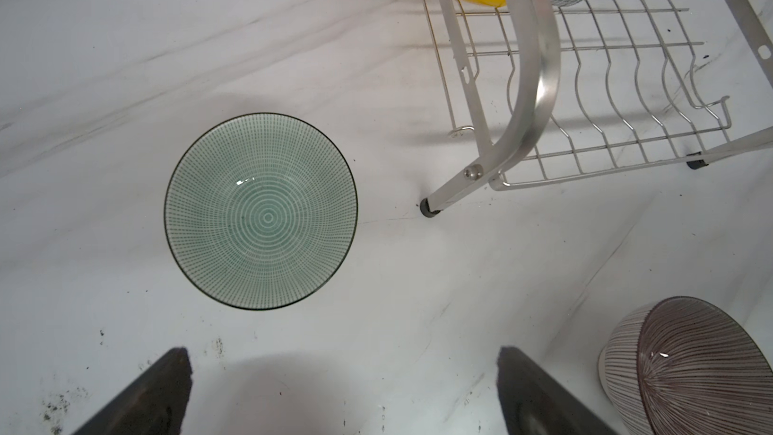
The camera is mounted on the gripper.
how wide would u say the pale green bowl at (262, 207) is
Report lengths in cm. Approx. 11.3 centimetres.
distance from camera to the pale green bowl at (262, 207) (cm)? Approx. 23.6 centimetres.
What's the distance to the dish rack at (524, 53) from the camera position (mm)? Approx. 144 millimetres.
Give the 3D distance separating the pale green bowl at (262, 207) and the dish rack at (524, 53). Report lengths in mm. Approx. 183 millimetres.
